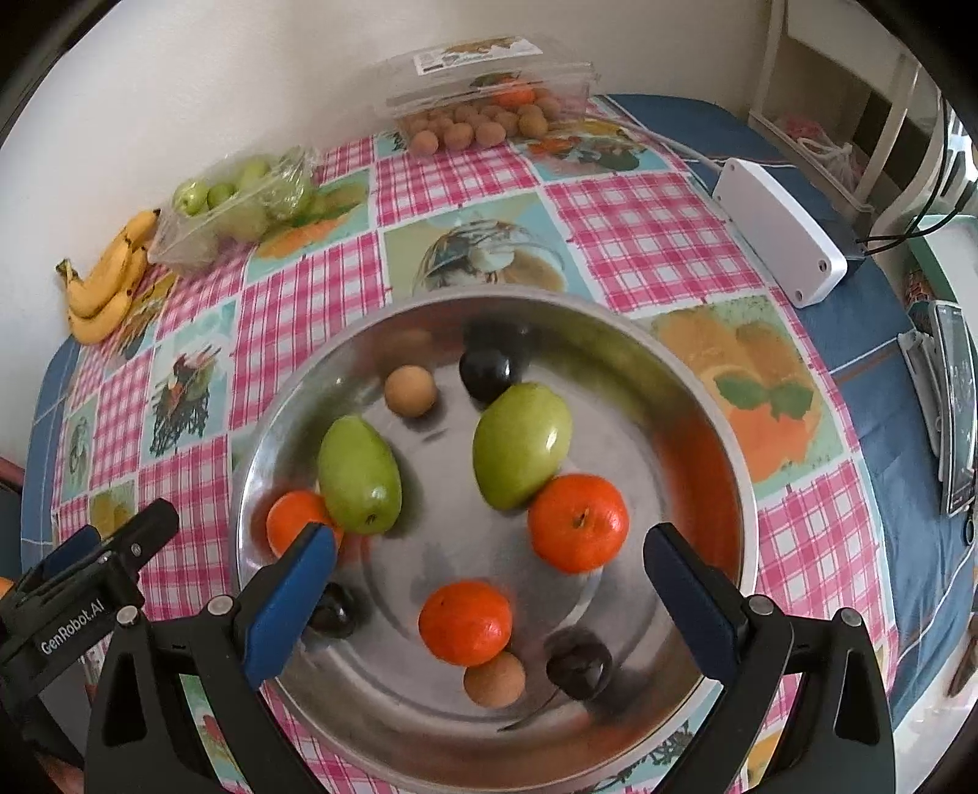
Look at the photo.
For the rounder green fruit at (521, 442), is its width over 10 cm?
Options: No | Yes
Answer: No
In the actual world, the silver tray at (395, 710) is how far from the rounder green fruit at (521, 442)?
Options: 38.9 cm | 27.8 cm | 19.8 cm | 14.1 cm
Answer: 14.1 cm
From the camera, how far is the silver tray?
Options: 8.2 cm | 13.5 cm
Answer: 13.5 cm
